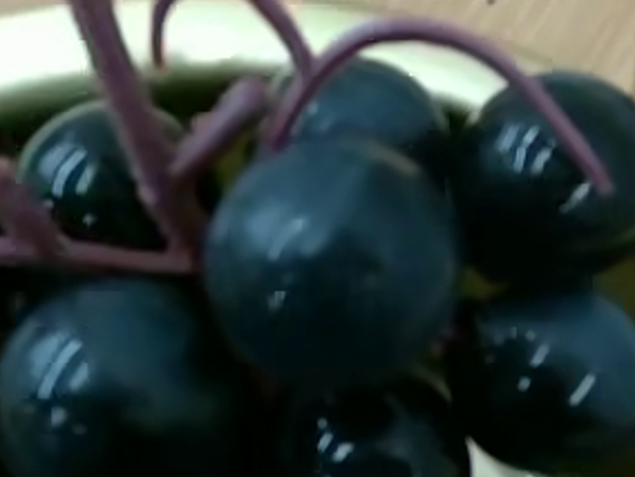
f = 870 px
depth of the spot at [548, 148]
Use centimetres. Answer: Roughly 8.2cm.
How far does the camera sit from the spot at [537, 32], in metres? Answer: Maybe 0.175m.
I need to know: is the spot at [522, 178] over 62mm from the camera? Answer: yep
